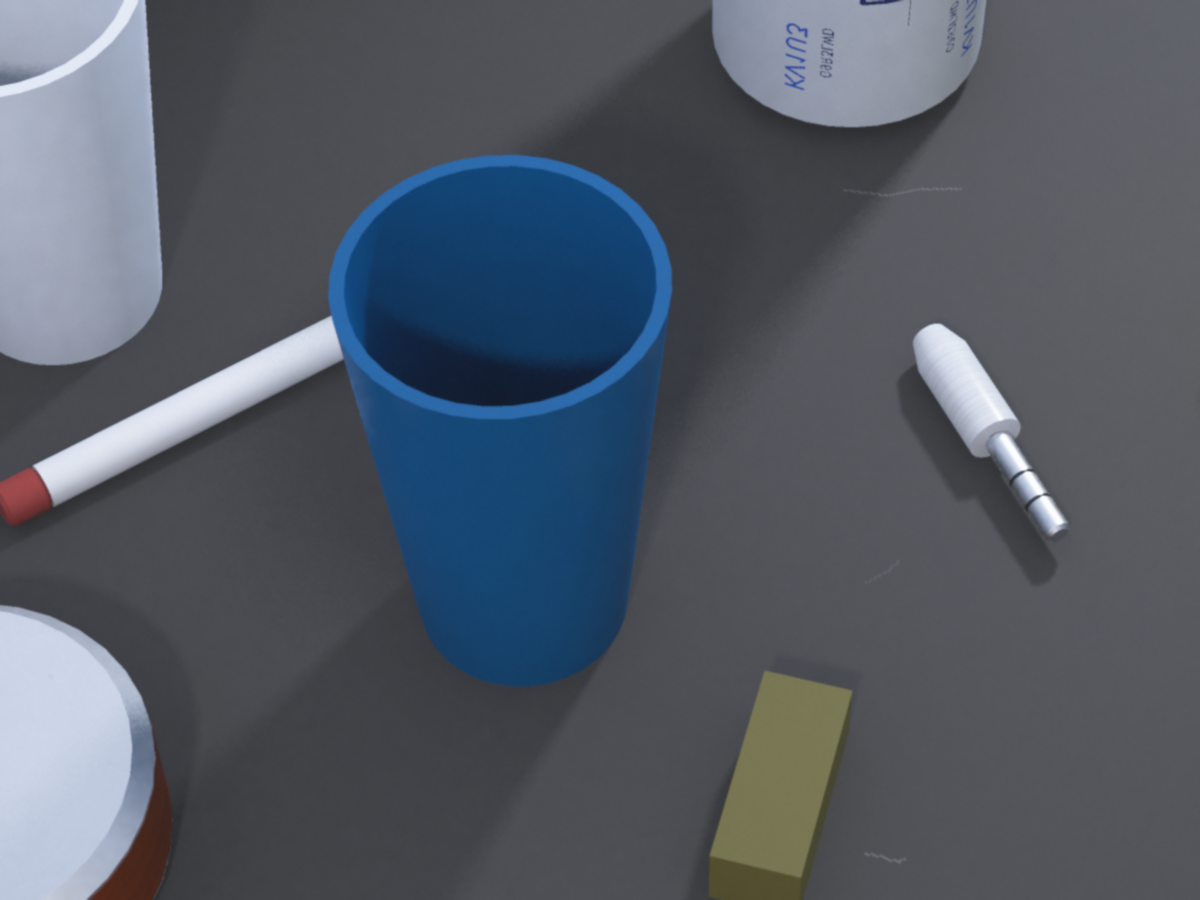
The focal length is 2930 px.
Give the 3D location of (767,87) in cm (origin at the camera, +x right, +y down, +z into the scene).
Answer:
(4.2, -9.1, 73.2)

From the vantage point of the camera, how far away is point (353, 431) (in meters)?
0.69

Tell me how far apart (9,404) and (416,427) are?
0.17 meters

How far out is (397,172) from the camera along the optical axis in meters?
0.73

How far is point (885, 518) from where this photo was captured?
2.193 feet

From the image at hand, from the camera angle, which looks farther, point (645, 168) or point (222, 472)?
point (645, 168)

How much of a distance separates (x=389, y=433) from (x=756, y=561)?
0.12 meters

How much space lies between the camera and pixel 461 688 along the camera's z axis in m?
0.64

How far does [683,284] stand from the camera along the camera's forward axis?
71.1 centimetres

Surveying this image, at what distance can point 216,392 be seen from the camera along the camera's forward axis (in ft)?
2.23

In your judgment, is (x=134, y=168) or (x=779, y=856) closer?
(x=779, y=856)

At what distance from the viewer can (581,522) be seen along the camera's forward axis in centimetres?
59.0

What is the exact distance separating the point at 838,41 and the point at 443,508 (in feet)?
0.62

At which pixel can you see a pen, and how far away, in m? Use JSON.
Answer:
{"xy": [168, 422], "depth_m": 0.677}

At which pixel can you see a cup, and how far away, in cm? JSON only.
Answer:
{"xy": [508, 329], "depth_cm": 62.2}

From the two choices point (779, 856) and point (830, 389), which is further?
point (830, 389)

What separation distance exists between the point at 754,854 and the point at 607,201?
0.14 m

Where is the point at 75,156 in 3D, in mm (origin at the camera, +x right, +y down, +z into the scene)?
(-114, -64, 638)

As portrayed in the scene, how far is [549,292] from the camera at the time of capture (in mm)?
612
